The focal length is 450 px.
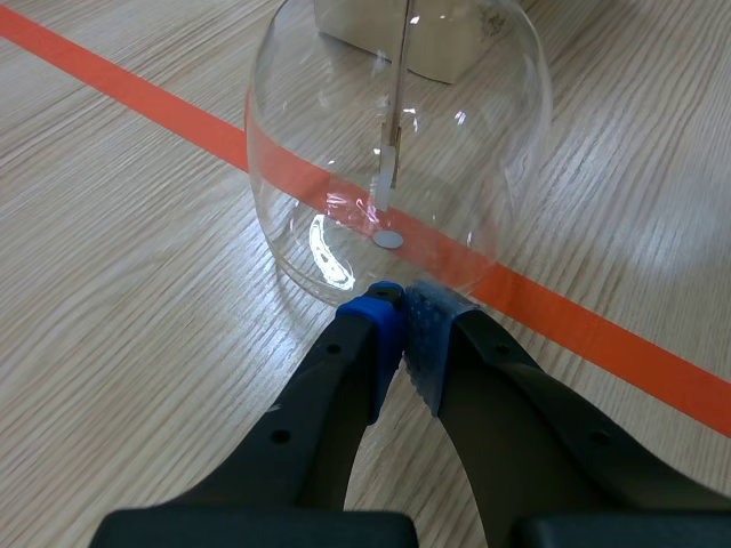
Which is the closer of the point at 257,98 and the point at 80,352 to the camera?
the point at 80,352

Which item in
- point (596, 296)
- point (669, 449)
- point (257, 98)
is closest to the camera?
point (669, 449)

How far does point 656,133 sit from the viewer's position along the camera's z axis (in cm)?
22.8

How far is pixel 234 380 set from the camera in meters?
0.153

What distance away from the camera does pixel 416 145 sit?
0.222m

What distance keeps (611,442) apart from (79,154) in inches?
9.27

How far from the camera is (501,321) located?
167 millimetres

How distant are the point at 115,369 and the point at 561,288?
0.548ft

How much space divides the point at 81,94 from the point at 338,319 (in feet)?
0.669

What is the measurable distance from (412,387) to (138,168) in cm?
15.7

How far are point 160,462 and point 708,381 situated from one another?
0.616ft

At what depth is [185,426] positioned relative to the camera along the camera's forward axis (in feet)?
0.475

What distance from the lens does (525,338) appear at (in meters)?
0.164

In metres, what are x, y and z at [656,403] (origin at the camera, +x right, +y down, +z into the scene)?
(0.099, 0.041, 0.153)

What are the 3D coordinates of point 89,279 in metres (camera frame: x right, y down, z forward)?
(-0.108, -0.002, 0.172)

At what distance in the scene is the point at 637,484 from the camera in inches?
2.73

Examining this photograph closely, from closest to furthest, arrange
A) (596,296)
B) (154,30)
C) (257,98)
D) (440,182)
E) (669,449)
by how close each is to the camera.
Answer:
1. (669,449)
2. (596,296)
3. (440,182)
4. (257,98)
5. (154,30)

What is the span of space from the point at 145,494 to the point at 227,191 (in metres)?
0.122

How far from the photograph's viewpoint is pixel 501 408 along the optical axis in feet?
0.328

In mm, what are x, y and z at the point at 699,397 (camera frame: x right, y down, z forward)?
(115, 40, 155)

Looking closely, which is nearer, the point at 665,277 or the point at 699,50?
the point at 665,277

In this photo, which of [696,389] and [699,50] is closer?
[696,389]

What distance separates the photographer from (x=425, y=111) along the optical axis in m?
0.228
